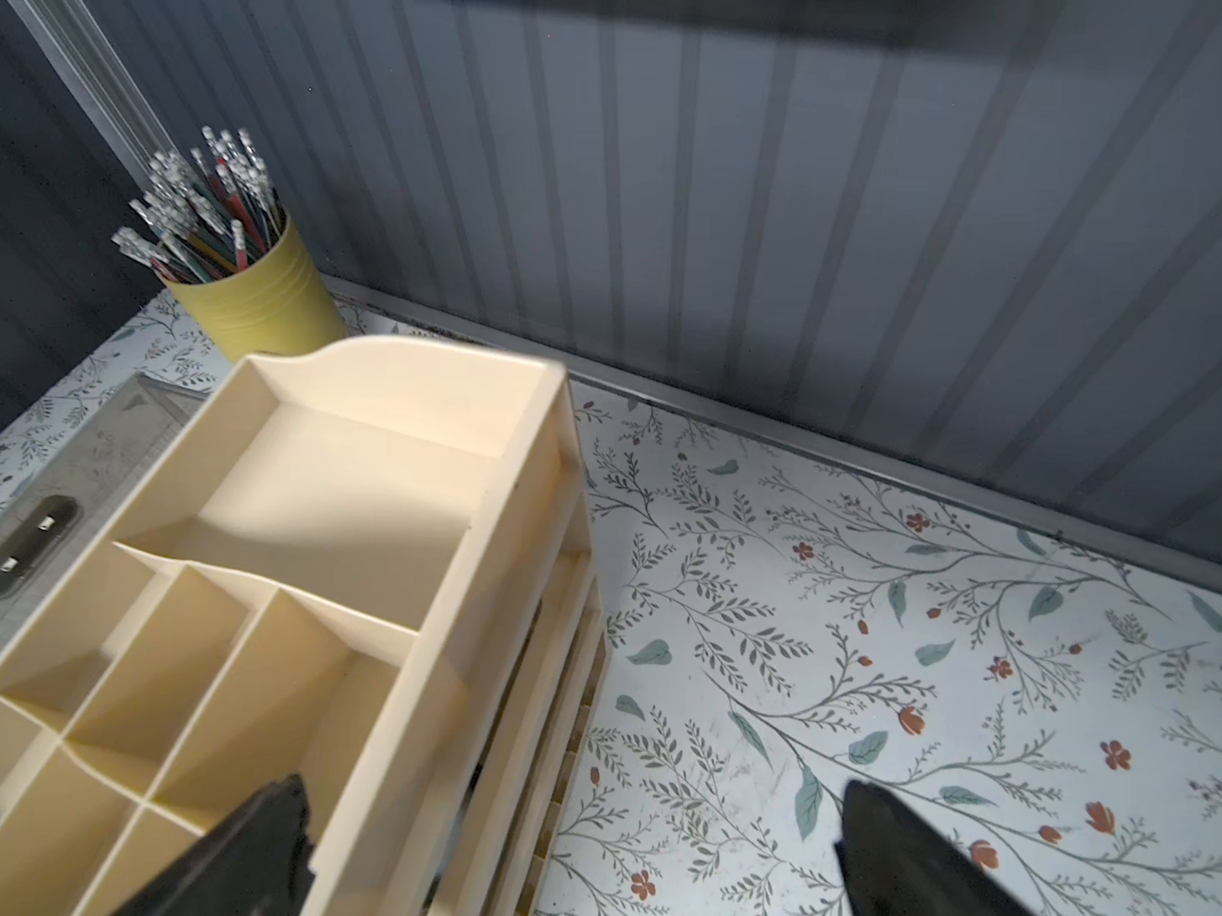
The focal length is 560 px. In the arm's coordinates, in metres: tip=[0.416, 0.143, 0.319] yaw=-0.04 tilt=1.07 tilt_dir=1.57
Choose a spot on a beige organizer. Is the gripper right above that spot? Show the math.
Beige organizer: pixel (296, 617)
Spot straight below the gripper: (618, 889)
Offset right in the picture ≈ -0.106 m
Offset up in the picture ≈ 0.067 m
Picture right, in the arm's axes = (cos(yaw), sin(yaw)) = (cos(-0.04), sin(-0.04)) = (0.999, -0.040)
Picture up, in the arm's axes = (-sin(yaw), cos(yaw)) = (0.040, 0.999)
Move = offset right * picture right + offset up * picture up = -0.106 * (0.999, -0.040) + 0.067 * (0.040, 0.999) = (-0.103, 0.071) m
Goal = tip + move = (0.416, 0.143) + (-0.103, 0.071) = (0.313, 0.214) m
Length of the move = sqrt((-0.103)^2 + 0.071^2) = 0.125 m
Lined up (within 0.02 m)? 0.125 >= 0.02, so no
